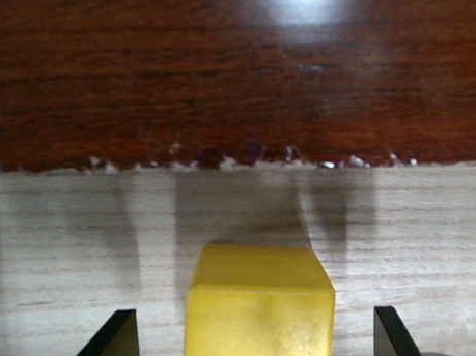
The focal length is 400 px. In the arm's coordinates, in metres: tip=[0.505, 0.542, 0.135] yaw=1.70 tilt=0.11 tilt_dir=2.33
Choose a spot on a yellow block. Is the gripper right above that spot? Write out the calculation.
Yellow block: at (260, 301)
Going straight down, the gripper lands at: (256, 315)
Error right in the picture ≈ 0.001 m
Error up in the picture ≈ 0.019 m
Picture right, in the arm's axes = (cos(yaw), sin(yaw)) = (cos(1.70), sin(1.70)) = (-0.129, 0.992)
Picture up, in the arm's axes = (-sin(yaw), cos(yaw)) = (-0.992, -0.129)
Move = error right × picture right + error up × picture up = 0.001 × (-0.129, 0.992) + 0.019 × (-0.992, -0.129) = (-0.019, -0.001) m
Target = tip + move = (0.505, 0.542) + (-0.019, -0.001) = (0.486, 0.541) m
Length of the move = √((-0.019)² + (-0.001)²) = 0.019 m
Lined up (within 0.02 m)? 0.019 < 0.02, so yes
